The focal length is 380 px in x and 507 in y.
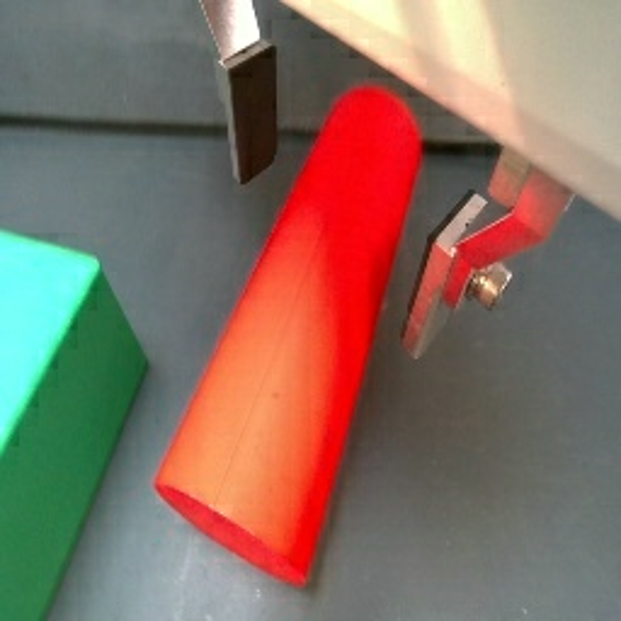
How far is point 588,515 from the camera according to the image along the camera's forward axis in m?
0.139

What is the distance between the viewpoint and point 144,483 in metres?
0.144

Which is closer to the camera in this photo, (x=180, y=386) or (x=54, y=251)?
(x=54, y=251)

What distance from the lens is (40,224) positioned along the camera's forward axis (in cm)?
20.4

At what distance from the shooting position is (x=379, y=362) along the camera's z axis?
0.167 meters

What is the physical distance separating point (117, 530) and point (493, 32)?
15.5cm

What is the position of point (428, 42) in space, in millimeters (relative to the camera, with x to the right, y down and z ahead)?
(23, -37, 69)

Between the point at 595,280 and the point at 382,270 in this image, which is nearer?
the point at 382,270

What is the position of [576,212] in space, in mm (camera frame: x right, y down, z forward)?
(152, -42, 210)

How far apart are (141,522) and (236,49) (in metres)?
0.131

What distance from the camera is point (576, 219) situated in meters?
0.207

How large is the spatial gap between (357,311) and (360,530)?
5.9 cm

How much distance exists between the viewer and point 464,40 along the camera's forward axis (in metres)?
0.064

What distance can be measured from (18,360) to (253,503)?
0.076 m

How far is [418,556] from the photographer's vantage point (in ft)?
0.436

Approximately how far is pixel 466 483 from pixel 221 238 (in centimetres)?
14.2

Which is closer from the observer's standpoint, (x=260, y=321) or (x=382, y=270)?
(x=260, y=321)

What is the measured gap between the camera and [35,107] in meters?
0.234

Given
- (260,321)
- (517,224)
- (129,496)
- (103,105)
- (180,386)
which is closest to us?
(517,224)

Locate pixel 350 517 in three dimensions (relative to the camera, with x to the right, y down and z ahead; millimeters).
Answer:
(17, 56, 139)

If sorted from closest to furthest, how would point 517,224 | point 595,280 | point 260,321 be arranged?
1. point 517,224
2. point 260,321
3. point 595,280

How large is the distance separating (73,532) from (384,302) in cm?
14.5

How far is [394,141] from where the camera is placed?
0.164m
